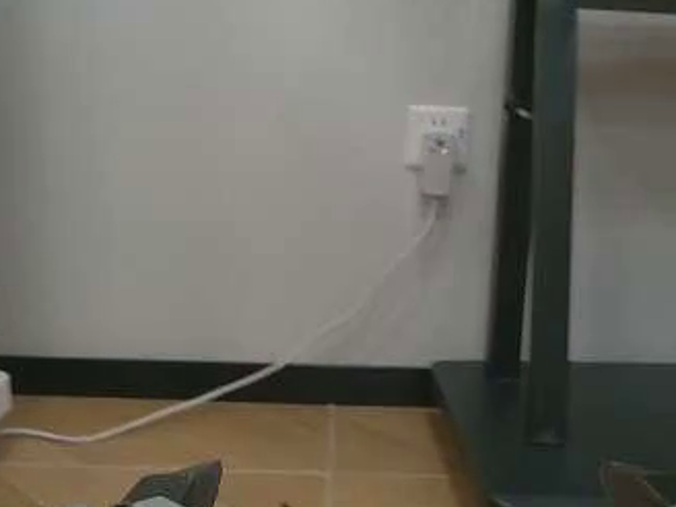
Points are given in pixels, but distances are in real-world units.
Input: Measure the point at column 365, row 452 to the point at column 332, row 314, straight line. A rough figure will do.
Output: 9 in
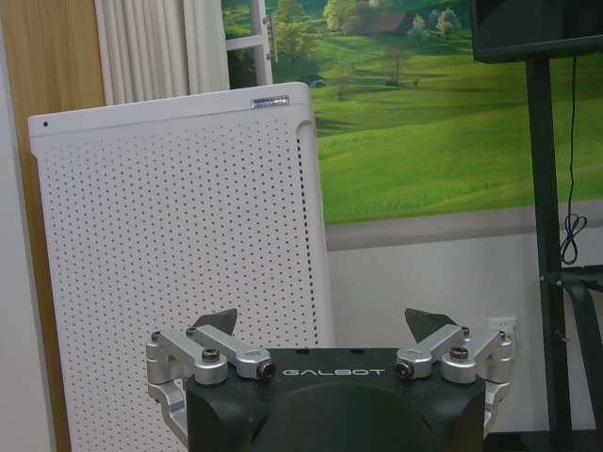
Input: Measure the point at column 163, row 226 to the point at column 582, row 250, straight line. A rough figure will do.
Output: 47 in
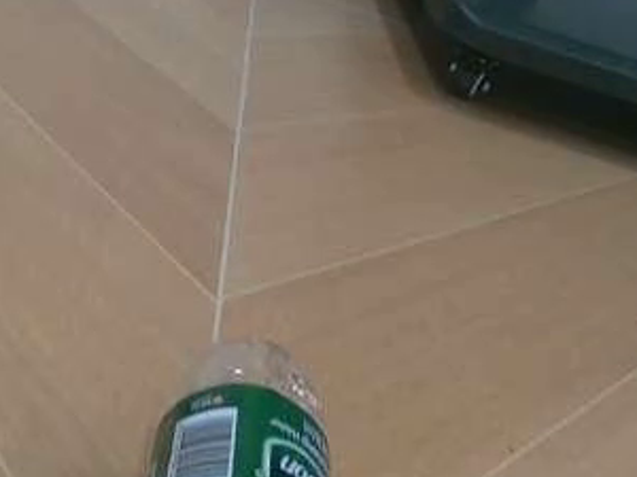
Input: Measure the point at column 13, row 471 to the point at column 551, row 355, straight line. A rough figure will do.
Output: 11 in
